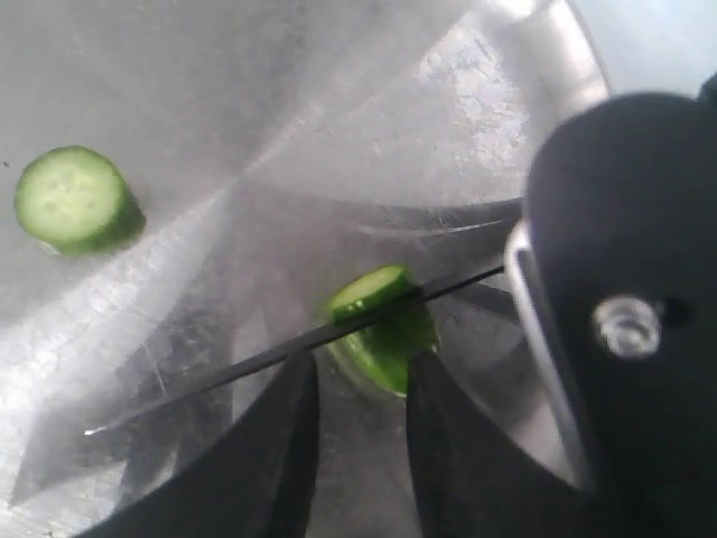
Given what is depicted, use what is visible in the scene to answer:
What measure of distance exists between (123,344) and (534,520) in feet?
0.368

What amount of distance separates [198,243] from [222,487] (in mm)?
92

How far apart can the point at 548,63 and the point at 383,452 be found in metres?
0.150

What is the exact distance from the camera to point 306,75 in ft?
0.577

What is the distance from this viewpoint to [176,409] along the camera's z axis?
0.463 feet

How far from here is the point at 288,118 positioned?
170 millimetres

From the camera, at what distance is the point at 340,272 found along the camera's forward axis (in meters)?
0.163

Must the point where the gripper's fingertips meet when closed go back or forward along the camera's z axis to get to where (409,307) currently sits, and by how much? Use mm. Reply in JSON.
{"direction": "forward", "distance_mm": 29}

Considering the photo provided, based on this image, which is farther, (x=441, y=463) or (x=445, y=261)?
(x=445, y=261)

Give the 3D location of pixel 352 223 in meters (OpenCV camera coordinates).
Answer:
(-0.001, -0.006, 0.168)

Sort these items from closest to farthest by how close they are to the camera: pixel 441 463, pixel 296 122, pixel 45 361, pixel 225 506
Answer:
1. pixel 225 506
2. pixel 441 463
3. pixel 45 361
4. pixel 296 122

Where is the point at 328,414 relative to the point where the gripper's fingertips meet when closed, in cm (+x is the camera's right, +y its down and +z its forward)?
(-0.9, 1.4, 3.1)

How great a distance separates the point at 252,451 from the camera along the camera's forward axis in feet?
0.267

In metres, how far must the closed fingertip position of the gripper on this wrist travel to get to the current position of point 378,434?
0.040

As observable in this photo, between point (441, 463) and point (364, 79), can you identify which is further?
point (364, 79)

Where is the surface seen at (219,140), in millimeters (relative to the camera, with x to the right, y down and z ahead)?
(-40, -30, 162)

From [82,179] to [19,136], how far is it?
2.1 centimetres

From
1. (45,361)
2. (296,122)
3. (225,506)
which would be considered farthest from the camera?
(296,122)

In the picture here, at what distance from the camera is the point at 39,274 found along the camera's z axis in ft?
0.458

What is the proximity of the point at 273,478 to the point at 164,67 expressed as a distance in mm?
124

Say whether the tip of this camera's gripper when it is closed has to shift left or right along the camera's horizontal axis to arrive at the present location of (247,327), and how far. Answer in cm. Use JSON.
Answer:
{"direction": "left", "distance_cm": 3.2}

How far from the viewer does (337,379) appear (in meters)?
0.154

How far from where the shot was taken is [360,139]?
176mm

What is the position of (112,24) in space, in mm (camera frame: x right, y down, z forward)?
(-70, -63, 160)

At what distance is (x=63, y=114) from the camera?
0.493ft

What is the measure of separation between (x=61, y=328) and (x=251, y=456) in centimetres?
8.2

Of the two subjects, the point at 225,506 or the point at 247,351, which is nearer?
the point at 225,506
